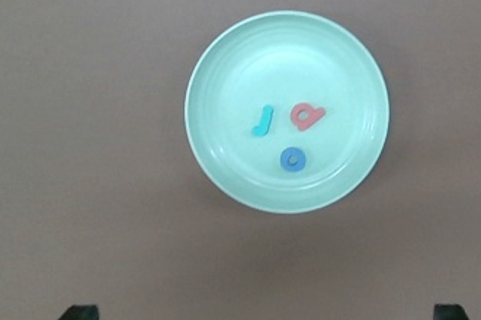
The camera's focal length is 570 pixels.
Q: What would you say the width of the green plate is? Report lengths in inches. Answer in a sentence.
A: The estimated width of the green plate is 7.8 in.
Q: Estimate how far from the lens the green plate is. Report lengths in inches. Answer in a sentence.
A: Seen from the camera, the green plate lies at a depth of 22.4 in.
